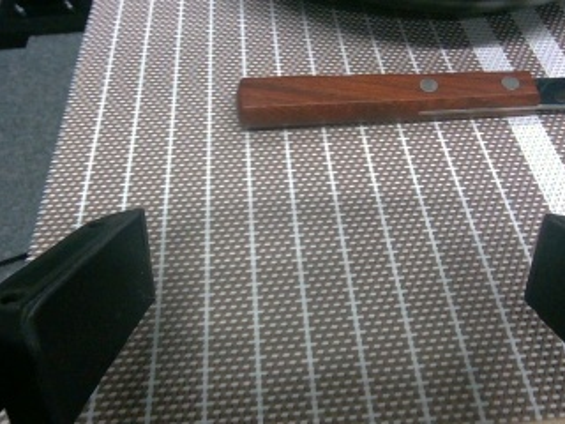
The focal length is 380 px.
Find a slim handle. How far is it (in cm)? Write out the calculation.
Position in the image: (281, 101)
Opposite edges: (239, 104), (535, 89)
Apparent span = √((535 − 239)² + (104 − 89)²) = 296 px
Real span ≈ 9.7 cm
Distance = focal length × real span ÷ apparent span = 380 × 9.7 ÷ 296 = 12.5 cm
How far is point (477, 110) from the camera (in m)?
0.126
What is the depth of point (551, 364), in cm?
9.3
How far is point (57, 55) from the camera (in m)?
1.023
